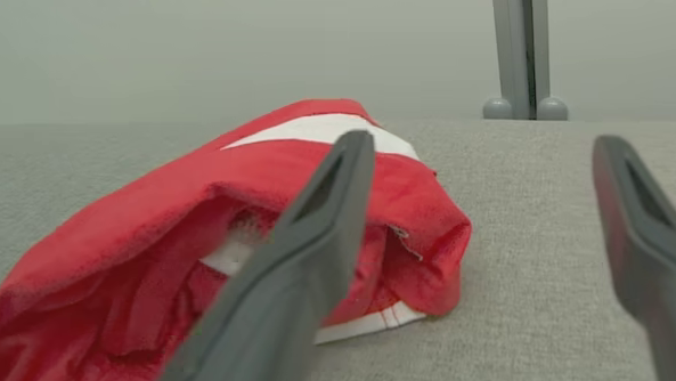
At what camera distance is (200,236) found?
213 millimetres

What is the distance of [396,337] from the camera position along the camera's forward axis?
24.6 centimetres

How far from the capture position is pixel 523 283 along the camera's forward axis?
25.1 cm

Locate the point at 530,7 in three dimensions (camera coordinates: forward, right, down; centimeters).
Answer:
(60.9, 22.0, -21.5)

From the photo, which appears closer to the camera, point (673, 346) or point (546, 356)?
point (673, 346)

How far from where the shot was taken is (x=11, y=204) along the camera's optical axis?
0.435 meters

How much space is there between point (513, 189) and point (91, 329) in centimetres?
20.7

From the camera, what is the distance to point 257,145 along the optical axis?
221 millimetres

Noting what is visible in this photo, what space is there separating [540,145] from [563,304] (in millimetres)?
154

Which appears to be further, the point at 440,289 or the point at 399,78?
the point at 399,78

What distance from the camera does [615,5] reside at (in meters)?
0.548

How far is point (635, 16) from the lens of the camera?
21.47 inches

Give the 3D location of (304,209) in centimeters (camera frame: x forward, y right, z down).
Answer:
(9.3, -0.5, 0.3)

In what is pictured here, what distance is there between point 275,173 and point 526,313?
122 mm

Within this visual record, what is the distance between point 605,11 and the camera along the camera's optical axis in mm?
557

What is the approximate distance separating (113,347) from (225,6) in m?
0.613

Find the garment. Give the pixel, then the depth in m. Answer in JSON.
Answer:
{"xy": [141, 285], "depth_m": 0.221}

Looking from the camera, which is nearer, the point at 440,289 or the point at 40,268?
the point at 40,268
